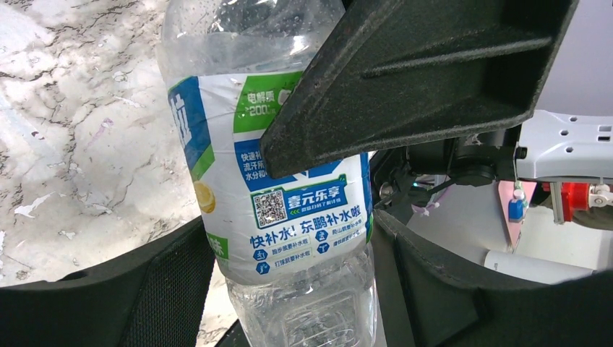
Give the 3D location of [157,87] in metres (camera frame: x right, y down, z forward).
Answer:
(-0.112, -0.066, 0.231)

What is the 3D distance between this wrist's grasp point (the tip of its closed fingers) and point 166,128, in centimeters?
14.4

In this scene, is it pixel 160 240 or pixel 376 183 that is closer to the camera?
pixel 160 240

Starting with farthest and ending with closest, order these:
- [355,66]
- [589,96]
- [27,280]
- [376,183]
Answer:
[589,96] > [376,183] > [27,280] > [355,66]

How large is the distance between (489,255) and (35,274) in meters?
0.754

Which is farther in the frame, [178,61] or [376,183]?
[376,183]

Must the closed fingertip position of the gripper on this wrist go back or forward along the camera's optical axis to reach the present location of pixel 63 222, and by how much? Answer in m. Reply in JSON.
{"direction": "forward", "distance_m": 0.047}

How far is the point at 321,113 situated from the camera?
7.8 centimetres

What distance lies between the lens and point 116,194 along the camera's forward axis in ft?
0.709

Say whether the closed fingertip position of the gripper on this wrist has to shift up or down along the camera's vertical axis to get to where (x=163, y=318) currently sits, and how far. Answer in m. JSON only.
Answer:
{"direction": "down", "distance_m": 0.021}

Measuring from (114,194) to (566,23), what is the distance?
0.809 ft

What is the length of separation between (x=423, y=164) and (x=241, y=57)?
1.253ft

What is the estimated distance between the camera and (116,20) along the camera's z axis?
212 millimetres

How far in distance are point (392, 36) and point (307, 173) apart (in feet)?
0.146

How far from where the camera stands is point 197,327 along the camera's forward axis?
118mm

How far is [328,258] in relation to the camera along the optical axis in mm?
111

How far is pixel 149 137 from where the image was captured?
22.9cm

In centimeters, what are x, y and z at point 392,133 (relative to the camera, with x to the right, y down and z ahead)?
(2.4, -1.3, 9.1)

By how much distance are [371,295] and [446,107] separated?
78 millimetres

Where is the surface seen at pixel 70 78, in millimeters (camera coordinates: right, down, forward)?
(-151, -63, 196)

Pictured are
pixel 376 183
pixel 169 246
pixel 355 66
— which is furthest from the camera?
pixel 376 183

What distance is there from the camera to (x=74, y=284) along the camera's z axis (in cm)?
6.4

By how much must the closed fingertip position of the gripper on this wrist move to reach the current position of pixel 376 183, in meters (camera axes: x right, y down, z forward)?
(0.095, -0.011, 0.257)

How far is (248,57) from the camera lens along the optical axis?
0.087 m

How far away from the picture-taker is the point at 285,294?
4.41 inches
